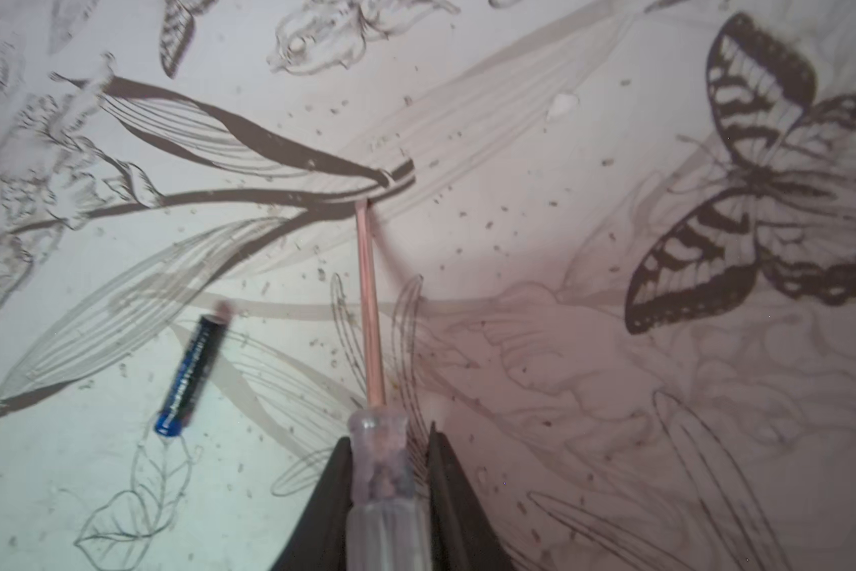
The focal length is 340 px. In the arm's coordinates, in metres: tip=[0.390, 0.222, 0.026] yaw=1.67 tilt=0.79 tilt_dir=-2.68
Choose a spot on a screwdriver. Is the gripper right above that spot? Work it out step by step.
Screwdriver: at (386, 538)
Spot straight below the gripper: (385, 455)
Gap right in the picture ≈ 0.004 m
Gap up in the picture ≈ -0.013 m
Picture right, in the arm's axes = (cos(yaw), sin(yaw)) = (cos(1.67), sin(1.67)) = (-0.099, 0.995)
Picture up, in the arm's axes = (-sin(yaw), cos(yaw)) = (-0.995, -0.099)
Move = gap right · picture right + gap up · picture up = 0.004 · (-0.099, 0.995) + (-0.013) · (-0.995, -0.099) = (0.013, 0.005) m
Target = tip + move = (0.390, 0.222) + (0.013, 0.005) = (0.403, 0.227) m
Distance to move = √(0.013² + 0.005²) = 0.014 m
Lined up (within 0.02 m)? 0.014 < 0.02, so yes
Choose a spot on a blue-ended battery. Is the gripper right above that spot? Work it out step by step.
Blue-ended battery: at (211, 329)
Spot straight below the gripper: (385, 455)
Gap right in the picture ≈ -0.071 m
Gap up in the picture ≈ 0.034 m
Picture right, in the arm's axes = (cos(yaw), sin(yaw)) = (cos(1.67), sin(1.67)) = (-0.099, 0.995)
Picture up, in the arm's axes = (-sin(yaw), cos(yaw)) = (-0.995, -0.099)
Move = gap right · picture right + gap up · picture up = -0.071 · (-0.099, 0.995) + 0.034 · (-0.995, -0.099) = (-0.027, -0.074) m
Target = tip + move = (0.390, 0.222) + (-0.027, -0.074) = (0.363, 0.148) m
Distance to move = √((-0.027)² + (-0.074)²) = 0.079 m
Lined up (within 0.02 m)? 0.079 ≥ 0.02, so no
